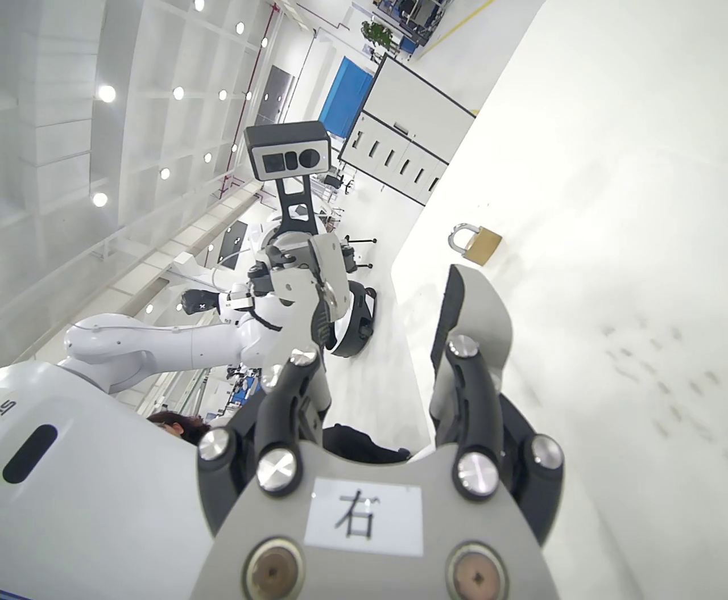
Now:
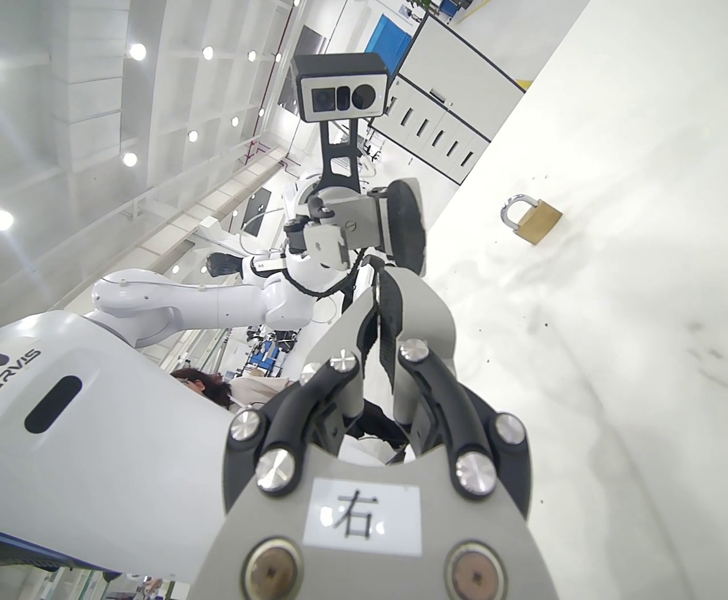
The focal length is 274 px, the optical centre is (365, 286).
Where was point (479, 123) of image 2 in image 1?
[441, 151]
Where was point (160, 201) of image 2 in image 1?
[131, 240]
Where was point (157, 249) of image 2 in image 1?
[129, 289]
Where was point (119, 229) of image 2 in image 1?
[90, 269]
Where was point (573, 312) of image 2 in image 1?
[515, 326]
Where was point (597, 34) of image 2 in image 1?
[524, 76]
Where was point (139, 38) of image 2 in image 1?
[108, 80]
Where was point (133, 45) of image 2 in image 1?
[103, 87]
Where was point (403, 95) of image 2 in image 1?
[369, 129]
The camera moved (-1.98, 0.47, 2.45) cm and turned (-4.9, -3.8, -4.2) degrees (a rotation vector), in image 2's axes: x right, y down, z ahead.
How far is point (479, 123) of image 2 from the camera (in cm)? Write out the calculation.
Same point in image 1: (441, 151)
Lens distortion: small
Corrected for the turn = (441, 151) rotated by (4.9, 3.8, 4.2) degrees = (477, 124)
Disparity in x = 477 - 479 = -2 px, too small to triangulate
Depth by eye ~ 177.3 cm
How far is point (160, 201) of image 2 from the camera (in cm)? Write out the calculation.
Same point in image 1: (131, 240)
Lens distortion: too large to triangulate
Depth by eye ~ 429.2 cm
